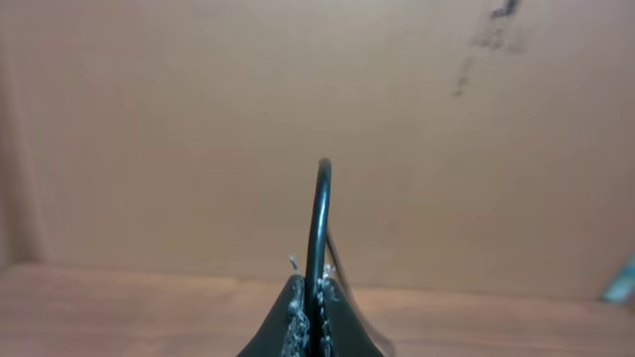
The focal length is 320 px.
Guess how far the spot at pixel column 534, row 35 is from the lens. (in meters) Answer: 0.618 m
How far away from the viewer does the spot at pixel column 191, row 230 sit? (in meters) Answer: 0.747 m
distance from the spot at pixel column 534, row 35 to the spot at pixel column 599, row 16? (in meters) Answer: 0.122 m
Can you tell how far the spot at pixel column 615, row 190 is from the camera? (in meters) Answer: 0.780 m
